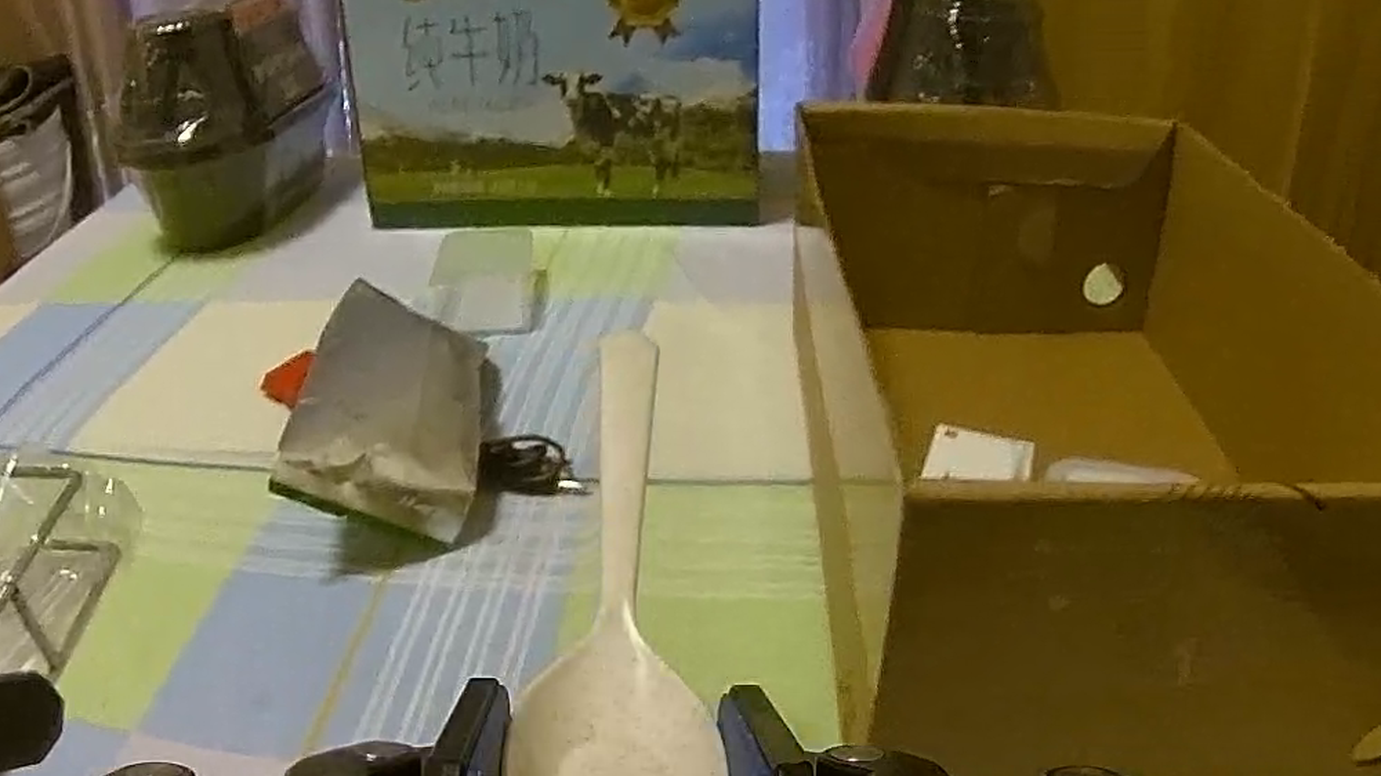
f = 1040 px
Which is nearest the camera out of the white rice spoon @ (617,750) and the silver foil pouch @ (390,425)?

the white rice spoon

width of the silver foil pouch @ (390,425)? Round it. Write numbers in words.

eight centimetres

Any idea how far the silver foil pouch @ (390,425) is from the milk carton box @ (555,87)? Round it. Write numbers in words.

thirty-two centimetres

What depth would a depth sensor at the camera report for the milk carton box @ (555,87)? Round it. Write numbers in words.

sixty-four centimetres

